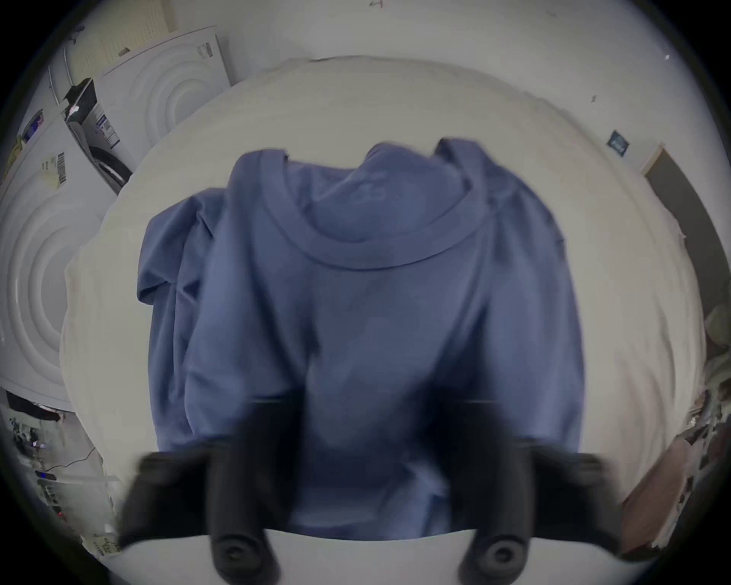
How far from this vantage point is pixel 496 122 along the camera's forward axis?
8.08 inches
